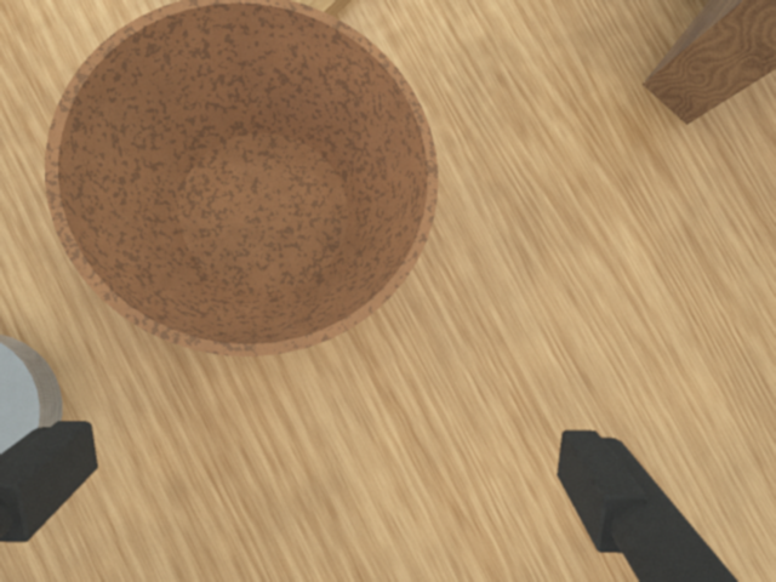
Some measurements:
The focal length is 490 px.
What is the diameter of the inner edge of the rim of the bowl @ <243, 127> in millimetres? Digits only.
133

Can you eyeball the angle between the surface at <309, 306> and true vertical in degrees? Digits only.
31

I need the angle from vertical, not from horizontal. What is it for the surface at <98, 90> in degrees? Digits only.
11

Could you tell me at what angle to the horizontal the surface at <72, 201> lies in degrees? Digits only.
80

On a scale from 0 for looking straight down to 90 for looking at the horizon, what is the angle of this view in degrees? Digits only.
13

